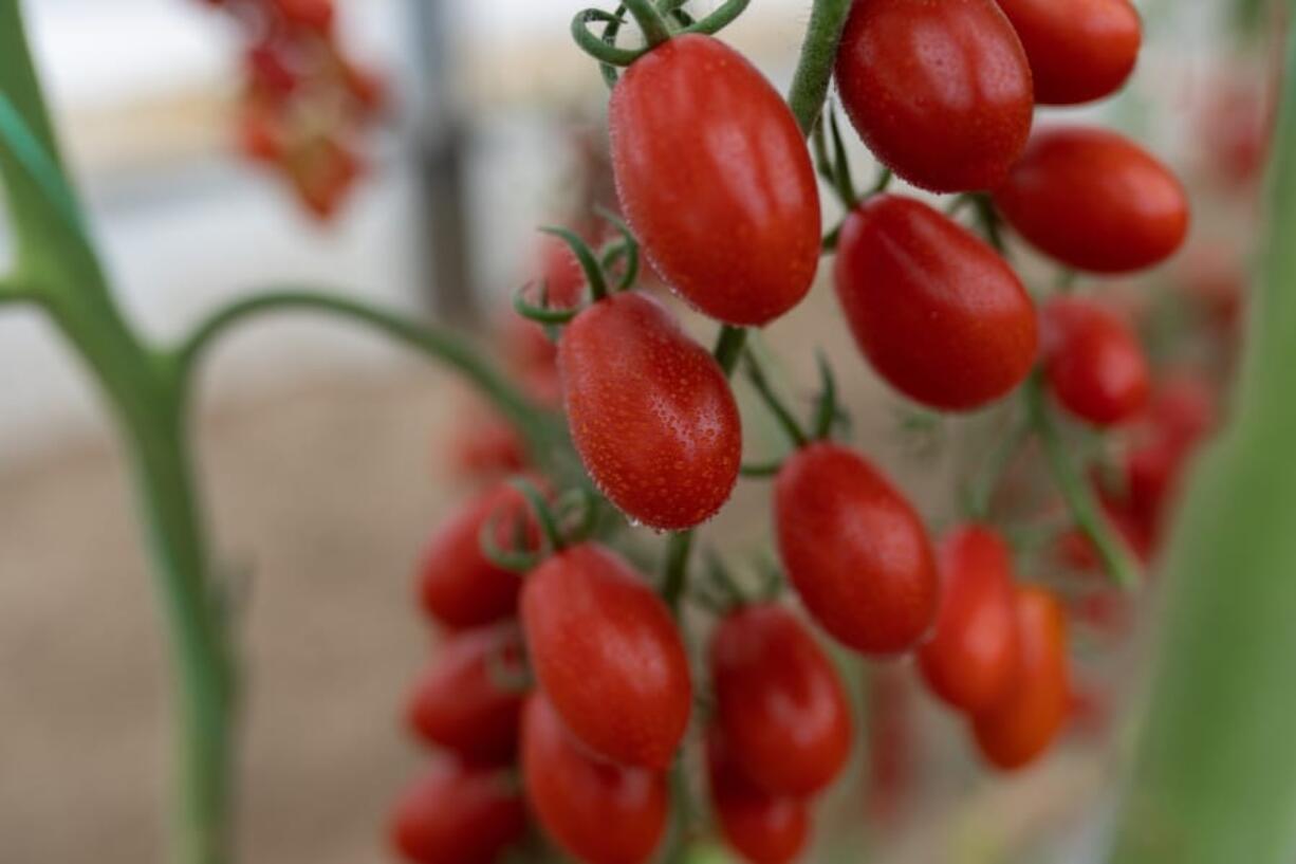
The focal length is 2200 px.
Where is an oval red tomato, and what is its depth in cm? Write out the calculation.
Position in the image: (717, 181)
Edge pixels: (663, 46), (772, 318)
Size in pixels = √((772 − 663)² + (318 − 46)²) = 293 px
Physical size ≈ 3.9 cm
Depth = focal length × physical size ÷ size in pixels = 2200 × 3.9 ÷ 293 = 29.3 cm
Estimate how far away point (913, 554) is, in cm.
34.9
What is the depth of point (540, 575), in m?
0.361
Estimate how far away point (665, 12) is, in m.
0.304
